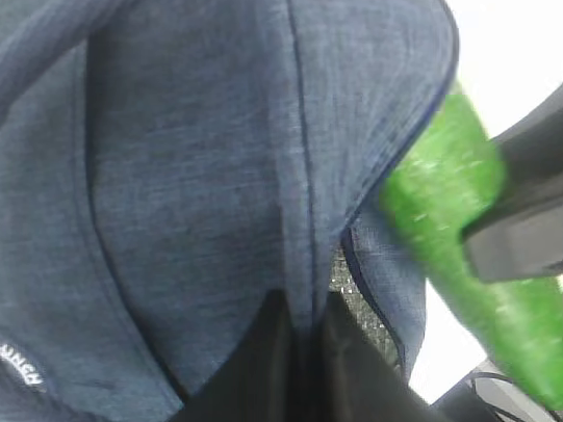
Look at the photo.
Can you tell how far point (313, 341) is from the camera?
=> About 9.9 cm.
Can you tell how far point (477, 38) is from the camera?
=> About 40.2 cm.
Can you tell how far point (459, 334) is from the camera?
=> About 42.9 cm.
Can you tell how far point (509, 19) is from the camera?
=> About 40.8 cm.
